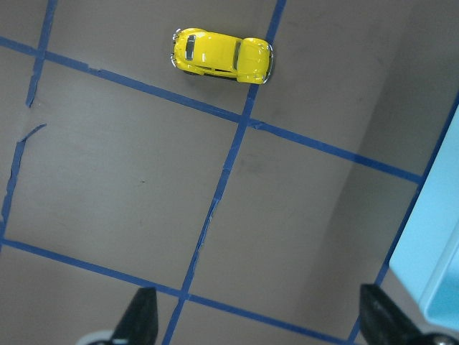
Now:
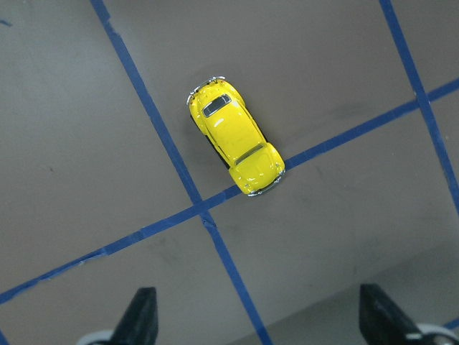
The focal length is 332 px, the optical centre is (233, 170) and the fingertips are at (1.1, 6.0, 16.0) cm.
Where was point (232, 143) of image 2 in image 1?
[220, 58]
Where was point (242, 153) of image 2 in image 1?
[232, 57]
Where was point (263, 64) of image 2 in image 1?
out of view
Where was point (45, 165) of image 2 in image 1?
[138, 182]
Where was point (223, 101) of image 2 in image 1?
[192, 41]
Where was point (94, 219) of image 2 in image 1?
[192, 187]
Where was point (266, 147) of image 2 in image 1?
[244, 41]
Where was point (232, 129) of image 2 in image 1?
[213, 50]
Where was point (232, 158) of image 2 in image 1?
[229, 67]
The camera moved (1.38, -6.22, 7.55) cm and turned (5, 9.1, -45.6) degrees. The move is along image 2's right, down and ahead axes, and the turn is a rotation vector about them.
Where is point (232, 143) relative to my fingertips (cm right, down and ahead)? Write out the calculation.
In image 1: (220, 58)
Lens distortion: small
Without the rotation = (220, 58) rotated by (-5, -9.1, 45.6) degrees = (245, 91)
Disparity in y = 91 - 143 = -52 px
Pixels from centre = 91 - 170 = -79 px
Depth = (focal length * move down - pixels from centre * move ahead) / disparity = (332 * (-6.22) - (-79) * 7.55) / (-52) = (-2065.04 - (-596.45)) / (-52) = -1468.59 / (-52) = 28.2 cm
Right of the camera = (x - centre x) * depth / focal length = (232 - 233) * 28.2 / 332 = -0.1 cm
Down from the camera = (y - centre y) * depth / focal length = (143 - 170) * 28.2 / 332 = -2.3 cm
From the fingertips = (right, down, depth) - fingertips = (-0.1, -2.3, 28.2) - (1.1, 6.0, 16.0) = (-1.2, -8.3, 12.2) cm
Between the fingers? no
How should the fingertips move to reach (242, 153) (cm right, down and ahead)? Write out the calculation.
In image 1: (232, 57)
Lens distortion: small
Without the rotation = (232, 57) rotated by (-5, -9.1, 45.6) degrees = (253, 99)
Disparity in y = 99 - 153 = -54 px
Pixels from centre = 99 - 170 = -71 px
Depth = (focal length * move down - pixels from centre * move ahead) / disparity = (332 * (-6.22) - (-71) * 7.55) / (-54) = (-2065.04 - (-536.05)) / (-54) = -1528.99 / (-54) = 28.3 cm
Right of the camera = (x - centre x) * depth / focal length = (242 - 233) * 28.3 / 332 = 0.8 cm
Down from the camera = (y - centre y) * depth / focal length = (153 - 170) * 28.3 / 332 = -1.4 cm
From the fingertips = (right, down, depth) - fingertips = (0.8, -1.4, 28.3) - (1.1, 6.0, 16.0) = (-0.3, -7.4, 12.3) cm
Between the fingers? no
